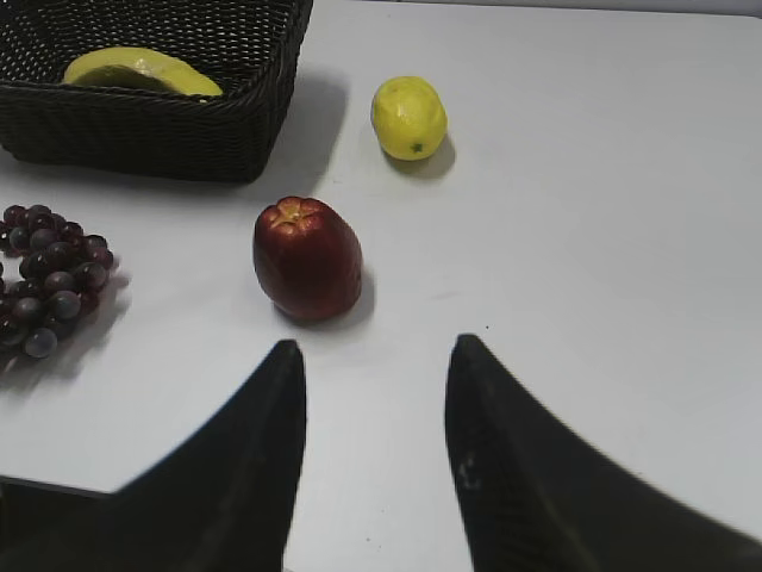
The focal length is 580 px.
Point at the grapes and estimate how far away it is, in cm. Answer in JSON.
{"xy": [50, 281], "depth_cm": 41.3}
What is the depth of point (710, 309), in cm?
38.8
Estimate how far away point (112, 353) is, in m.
0.429
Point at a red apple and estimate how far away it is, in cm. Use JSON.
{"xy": [308, 257], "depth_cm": 37.0}
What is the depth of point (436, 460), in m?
0.354
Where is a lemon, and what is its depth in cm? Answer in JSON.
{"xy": [410, 116], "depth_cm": 48.1}
